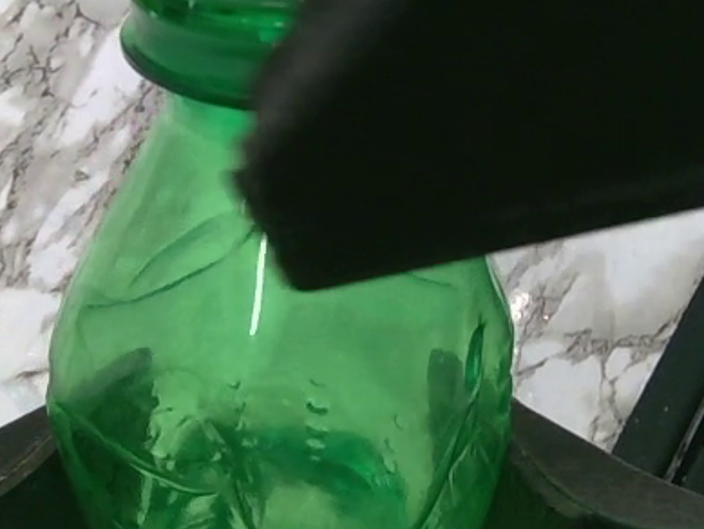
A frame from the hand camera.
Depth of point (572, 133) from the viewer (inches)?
1.5 in.

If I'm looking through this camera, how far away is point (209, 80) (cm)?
6.4 cm.

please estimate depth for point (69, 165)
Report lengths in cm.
31.8 cm.

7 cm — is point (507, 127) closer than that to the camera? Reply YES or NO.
YES.

